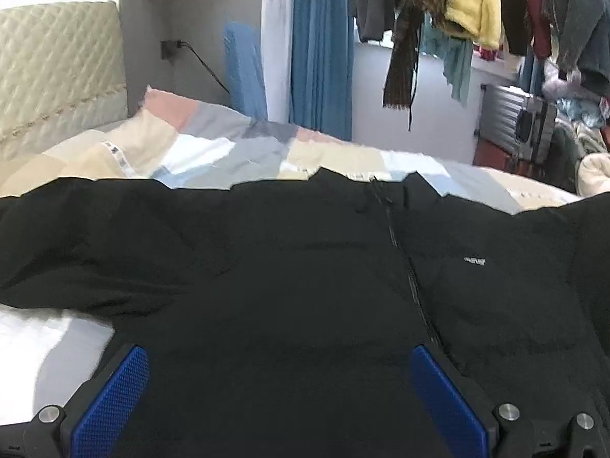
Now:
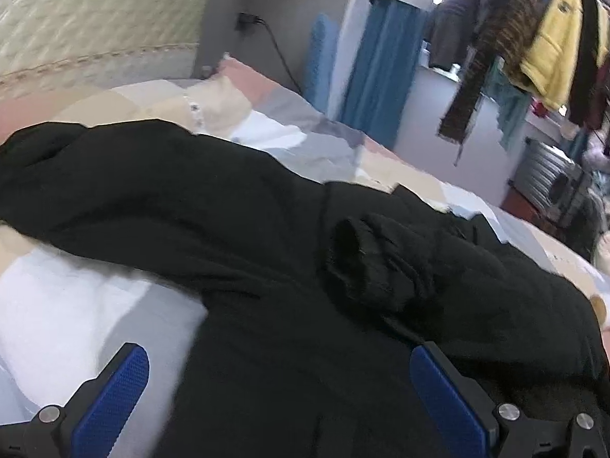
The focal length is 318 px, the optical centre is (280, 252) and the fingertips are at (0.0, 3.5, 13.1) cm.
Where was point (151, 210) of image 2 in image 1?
[66, 257]
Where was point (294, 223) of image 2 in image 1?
[184, 236]
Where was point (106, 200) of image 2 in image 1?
[33, 257]
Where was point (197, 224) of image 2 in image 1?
[99, 260]
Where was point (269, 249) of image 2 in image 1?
[159, 267]
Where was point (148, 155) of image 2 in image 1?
[55, 210]
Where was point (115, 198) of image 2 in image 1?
[38, 253]
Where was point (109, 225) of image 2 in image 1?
[38, 277]
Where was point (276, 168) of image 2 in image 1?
[161, 192]
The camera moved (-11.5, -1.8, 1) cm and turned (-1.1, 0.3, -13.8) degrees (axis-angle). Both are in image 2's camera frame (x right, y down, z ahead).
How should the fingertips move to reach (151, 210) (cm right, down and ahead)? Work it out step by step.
In image 1: (66, 257)
Lens distortion: too large to triangulate
Depth ≈ 29.6 cm
Right of the camera ≈ -12.8 cm
Down from the camera ≈ -4.1 cm
From the fingertips = (right, down, depth) - fingertips = (-12.8, -4.1, 29.6) - (0.0, 3.5, 13.1) = (-12.8, -7.6, 16.5) cm
If I closed now, would that point be between the fingertips? no
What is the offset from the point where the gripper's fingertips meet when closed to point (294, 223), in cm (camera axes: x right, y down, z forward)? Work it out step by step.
In image 1: (184, 236)
Lens distortion: small
Without the rotation = (184, 236) rotated by (1.1, -0.3, 13.8) degrees = (189, 207)
Parallax in x = 189 - 294 = -105 px
Pixels from centre = 189 - 280 = -91 px
Depth = (focal length × move right - pixels from centre × move ahead) / parallax = (318 × (-11.5) - (-91) × 1) / (-105) = (-3657 - (-91)) / (-105) = -3566 / (-105) = 34.0 cm
Right of the camera = (x - centre x) × depth / focal length = (294 - 280) × 34.0 / 318 = 1.5 cm
Down from the camera = (y - centre y) × depth / focal length = (223 - 252) × 34.0 / 318 = -3.1 cm
From the fingertips = (right, down, depth) - fingertips = (1.5, -3.1, 34.0) - (0.0, 3.5, 13.1) = (1.5, -6.6, 20.9) cm
If I closed now, would that point be between the fingertips? no
